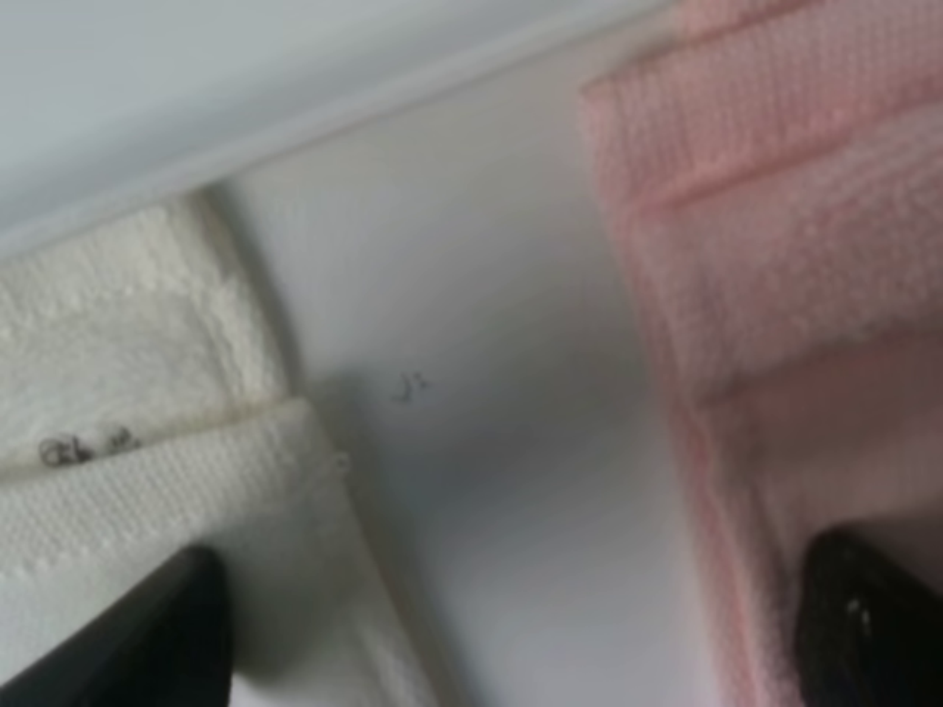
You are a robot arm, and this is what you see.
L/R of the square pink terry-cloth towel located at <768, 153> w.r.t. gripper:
Right
